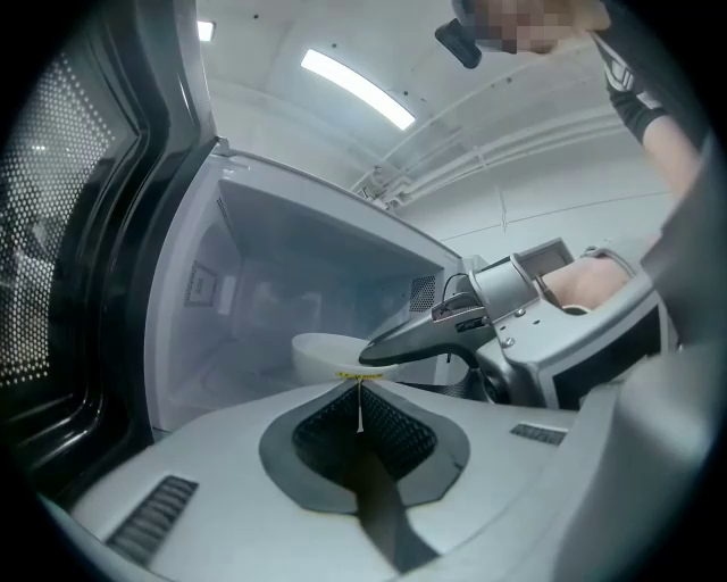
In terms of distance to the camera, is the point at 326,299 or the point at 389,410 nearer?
the point at 389,410

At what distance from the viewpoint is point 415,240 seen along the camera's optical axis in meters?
0.205

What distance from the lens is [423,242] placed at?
212mm

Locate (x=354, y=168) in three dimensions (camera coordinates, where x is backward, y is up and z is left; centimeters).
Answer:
(-273.9, 224.4, 17.4)

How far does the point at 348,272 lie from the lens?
0.352 meters

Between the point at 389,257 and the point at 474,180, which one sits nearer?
the point at 389,257

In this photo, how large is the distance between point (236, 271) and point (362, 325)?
0.951 feet

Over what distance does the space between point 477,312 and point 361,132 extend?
3.039 m

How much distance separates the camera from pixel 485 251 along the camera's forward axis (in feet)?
5.706

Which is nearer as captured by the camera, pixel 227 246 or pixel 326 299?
pixel 227 246

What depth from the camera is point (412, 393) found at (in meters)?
0.079

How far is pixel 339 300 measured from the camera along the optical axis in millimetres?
430

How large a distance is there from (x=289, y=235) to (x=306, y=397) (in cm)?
18.9

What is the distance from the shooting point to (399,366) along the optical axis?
0.125 m

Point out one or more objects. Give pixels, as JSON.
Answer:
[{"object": "bowl", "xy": [326, 352]}]

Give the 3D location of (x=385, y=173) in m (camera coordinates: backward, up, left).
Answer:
(-2.554, 2.001, -0.356)

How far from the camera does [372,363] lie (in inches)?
5.31

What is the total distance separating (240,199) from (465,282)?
0.209 metres
